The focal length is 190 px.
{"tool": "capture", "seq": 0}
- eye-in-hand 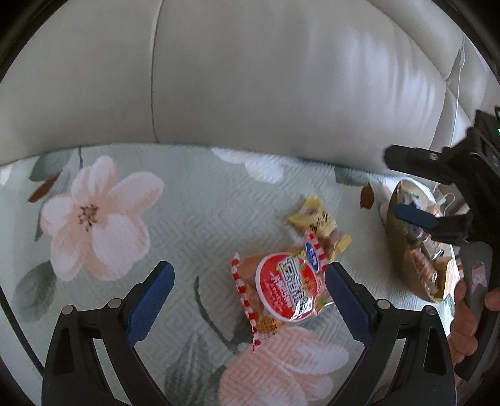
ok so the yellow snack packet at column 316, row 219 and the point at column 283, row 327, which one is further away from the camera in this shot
The yellow snack packet at column 316, row 219.
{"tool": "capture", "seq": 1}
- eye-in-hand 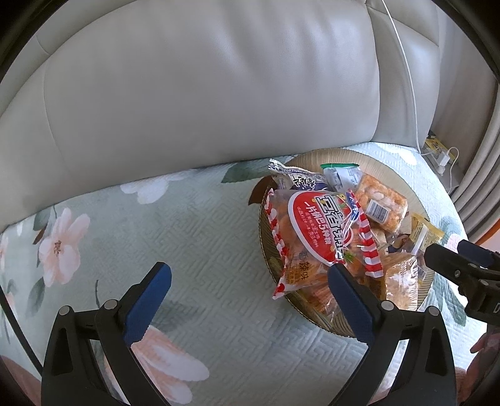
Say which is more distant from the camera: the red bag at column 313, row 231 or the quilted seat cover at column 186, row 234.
The quilted seat cover.
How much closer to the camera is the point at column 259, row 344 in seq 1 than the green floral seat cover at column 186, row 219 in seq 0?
5 cm.
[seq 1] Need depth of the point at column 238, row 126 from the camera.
Approx. 30 cm.
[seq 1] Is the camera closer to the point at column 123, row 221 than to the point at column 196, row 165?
Yep.
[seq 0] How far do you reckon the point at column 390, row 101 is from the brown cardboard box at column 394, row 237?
Approx. 25 cm.
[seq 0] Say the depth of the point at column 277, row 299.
Approx. 16 cm.
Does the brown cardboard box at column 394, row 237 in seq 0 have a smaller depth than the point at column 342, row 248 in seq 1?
Nope.
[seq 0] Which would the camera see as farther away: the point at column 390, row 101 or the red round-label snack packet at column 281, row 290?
The point at column 390, row 101.
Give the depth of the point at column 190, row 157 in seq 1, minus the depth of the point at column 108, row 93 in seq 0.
16 cm.
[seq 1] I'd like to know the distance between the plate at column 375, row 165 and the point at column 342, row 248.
Approx. 21 cm.
